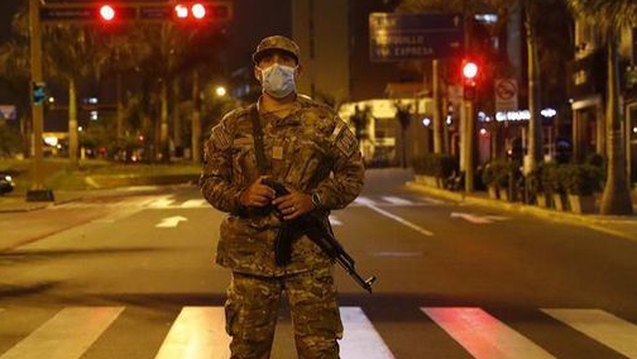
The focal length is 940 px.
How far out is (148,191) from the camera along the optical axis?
42.3m

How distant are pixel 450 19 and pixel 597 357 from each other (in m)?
26.8

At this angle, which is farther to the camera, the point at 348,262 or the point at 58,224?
the point at 58,224

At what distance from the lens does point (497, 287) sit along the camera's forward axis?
38.0ft

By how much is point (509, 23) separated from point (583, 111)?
9.64 m

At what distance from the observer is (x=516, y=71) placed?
45286 mm

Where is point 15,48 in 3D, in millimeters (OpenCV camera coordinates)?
(-17417, -7528, 53725)

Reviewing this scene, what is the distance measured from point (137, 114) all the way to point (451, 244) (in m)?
63.4

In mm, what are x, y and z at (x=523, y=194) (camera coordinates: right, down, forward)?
(5791, 411, 26613)

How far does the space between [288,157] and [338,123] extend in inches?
12.5

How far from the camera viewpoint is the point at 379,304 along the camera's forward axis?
10234mm

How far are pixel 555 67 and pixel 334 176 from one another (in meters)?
37.7

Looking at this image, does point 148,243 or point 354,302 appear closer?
point 354,302

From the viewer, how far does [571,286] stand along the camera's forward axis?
460 inches

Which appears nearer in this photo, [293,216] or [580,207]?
[293,216]

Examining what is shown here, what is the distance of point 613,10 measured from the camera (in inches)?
783

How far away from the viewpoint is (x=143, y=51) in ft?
178

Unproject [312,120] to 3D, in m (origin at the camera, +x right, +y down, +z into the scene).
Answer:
(-0.03, -0.29, 4.66)

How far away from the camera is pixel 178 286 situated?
11.5 meters

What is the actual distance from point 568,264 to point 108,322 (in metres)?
7.46

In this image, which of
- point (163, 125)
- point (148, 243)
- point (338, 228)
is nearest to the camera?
point (148, 243)

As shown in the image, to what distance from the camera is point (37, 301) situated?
34.3 feet

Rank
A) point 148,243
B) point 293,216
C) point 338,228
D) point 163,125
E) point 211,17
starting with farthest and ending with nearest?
point 163,125 > point 211,17 > point 338,228 > point 148,243 > point 293,216
